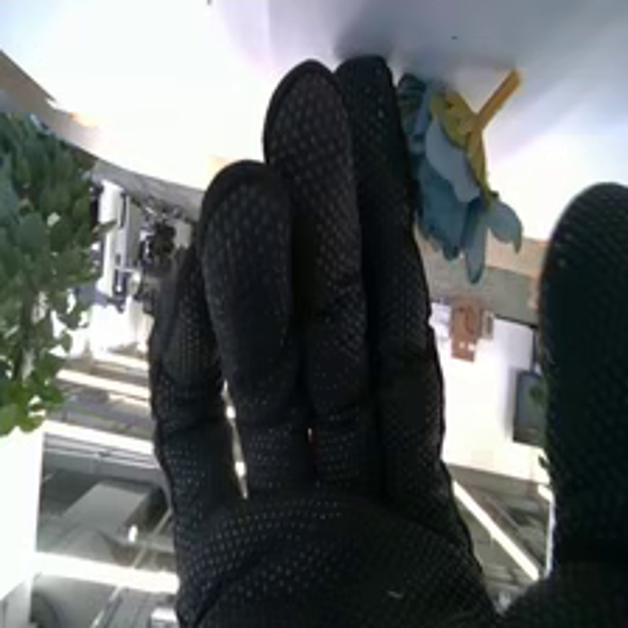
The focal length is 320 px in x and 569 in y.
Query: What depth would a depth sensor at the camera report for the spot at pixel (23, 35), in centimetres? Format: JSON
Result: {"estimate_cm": 15.1}
